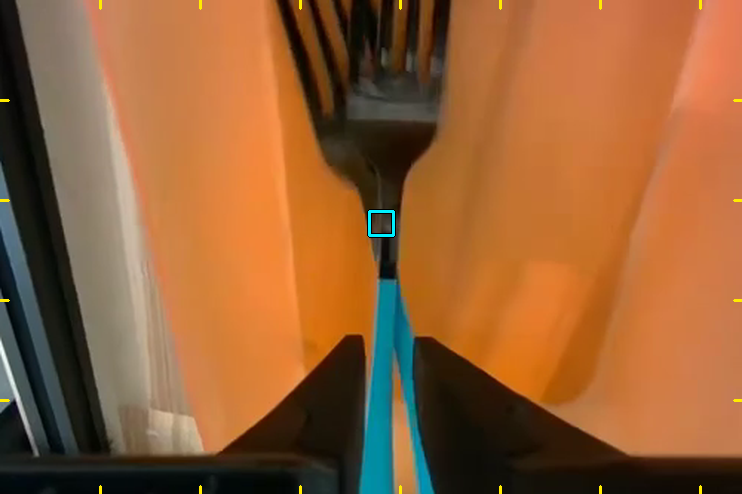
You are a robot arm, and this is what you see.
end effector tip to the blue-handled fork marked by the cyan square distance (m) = 0.04
